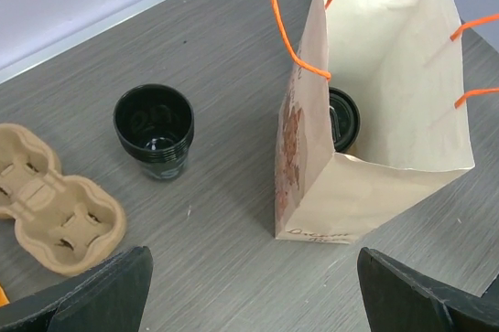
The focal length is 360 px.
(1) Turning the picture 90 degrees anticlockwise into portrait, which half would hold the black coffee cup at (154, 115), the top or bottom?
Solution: bottom
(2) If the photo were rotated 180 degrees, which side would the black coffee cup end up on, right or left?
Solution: right
